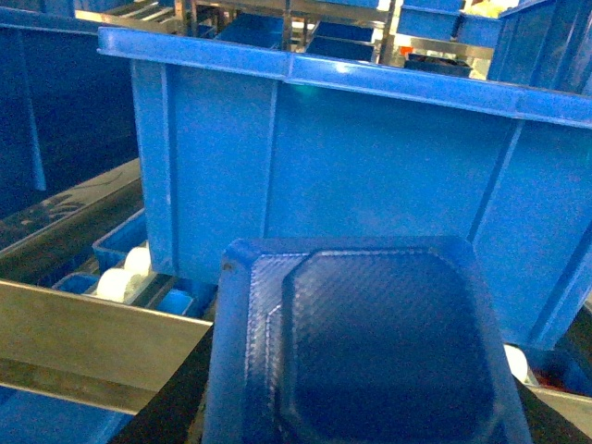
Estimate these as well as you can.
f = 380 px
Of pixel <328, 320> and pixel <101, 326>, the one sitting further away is pixel <101, 326>.
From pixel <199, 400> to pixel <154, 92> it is two hundred eight millimetres.
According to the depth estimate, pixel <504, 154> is two hundred thirteen millimetres from the camera.
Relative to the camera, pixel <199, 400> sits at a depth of sixty-four millimetres.
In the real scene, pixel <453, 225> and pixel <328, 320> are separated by one hundred ninety-eight millimetres, point to point.
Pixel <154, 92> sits two hundred twenty-three millimetres from the camera.
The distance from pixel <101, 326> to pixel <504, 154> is two hundred sixty-seven millimetres.
